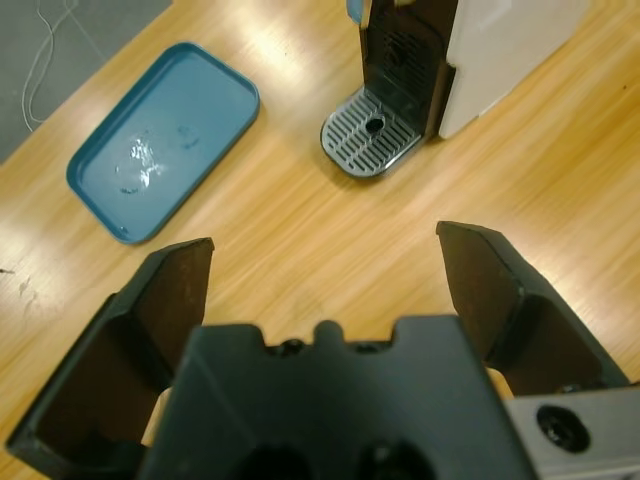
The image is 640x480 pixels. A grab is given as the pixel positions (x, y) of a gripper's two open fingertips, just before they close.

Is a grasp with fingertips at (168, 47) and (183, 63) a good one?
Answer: No

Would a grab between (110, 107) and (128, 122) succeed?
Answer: Yes

